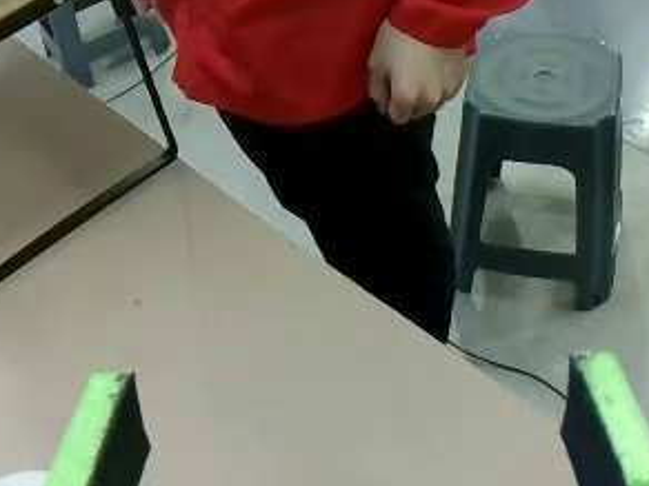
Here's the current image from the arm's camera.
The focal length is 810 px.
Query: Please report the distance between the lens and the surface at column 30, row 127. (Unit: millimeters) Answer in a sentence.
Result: Relative to the camera, the surface at column 30, row 127 sits at a depth of 625 millimeters.
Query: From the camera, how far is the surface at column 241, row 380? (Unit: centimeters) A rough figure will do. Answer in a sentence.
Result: The surface at column 241, row 380 lies at roughly 43 centimeters from the camera.
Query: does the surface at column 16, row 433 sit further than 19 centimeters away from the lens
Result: Yes
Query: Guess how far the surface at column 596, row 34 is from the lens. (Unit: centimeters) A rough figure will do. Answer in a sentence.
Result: The depth of the surface at column 596, row 34 is 206 centimeters.
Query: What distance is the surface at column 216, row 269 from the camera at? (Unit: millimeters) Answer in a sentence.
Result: The distance from the camera to the surface at column 216, row 269 is 492 millimeters.
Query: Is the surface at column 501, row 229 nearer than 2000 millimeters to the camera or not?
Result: Yes
